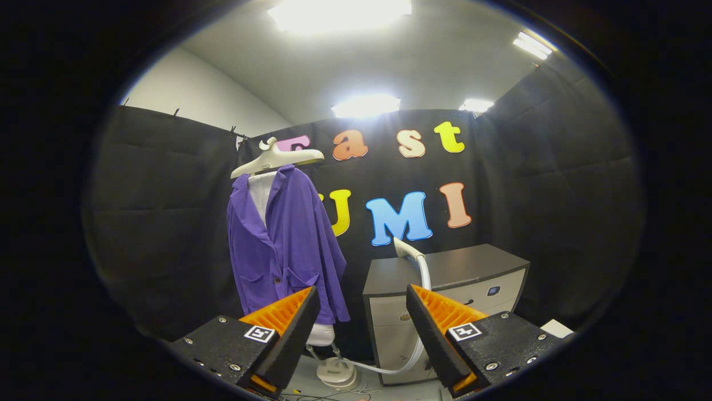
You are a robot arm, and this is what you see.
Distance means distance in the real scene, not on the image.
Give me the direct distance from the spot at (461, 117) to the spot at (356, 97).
208.3 cm
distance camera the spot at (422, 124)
112.3 cm
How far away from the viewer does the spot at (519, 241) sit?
72.2 cm
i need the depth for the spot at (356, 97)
260.6 cm
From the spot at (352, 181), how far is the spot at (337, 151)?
25.8 cm
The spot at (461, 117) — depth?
109.7 cm
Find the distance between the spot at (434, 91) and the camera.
234.7 cm
